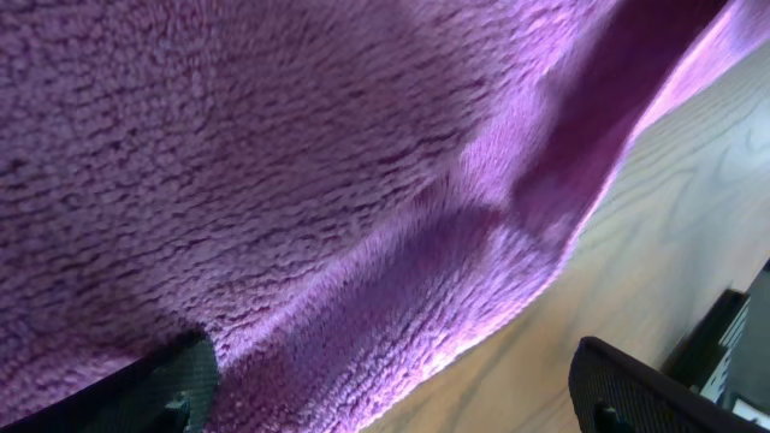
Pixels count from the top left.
How far apart are the fingertips and the purple cloth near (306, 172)? In centimetres, please.
5.0 cm.
